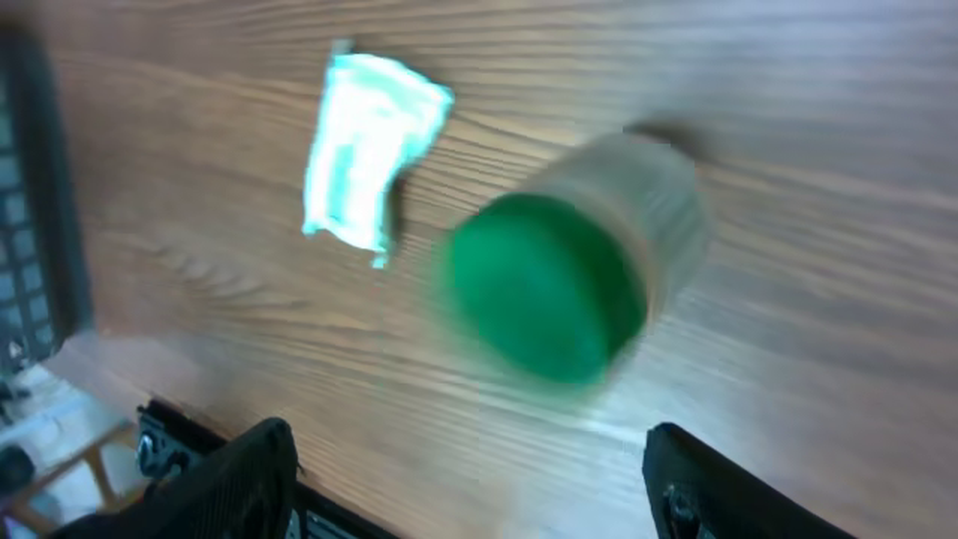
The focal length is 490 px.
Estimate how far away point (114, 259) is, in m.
0.508
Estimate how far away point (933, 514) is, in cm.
23.5
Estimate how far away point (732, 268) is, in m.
0.242
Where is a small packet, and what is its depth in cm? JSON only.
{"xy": [383, 107], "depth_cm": 28.1}
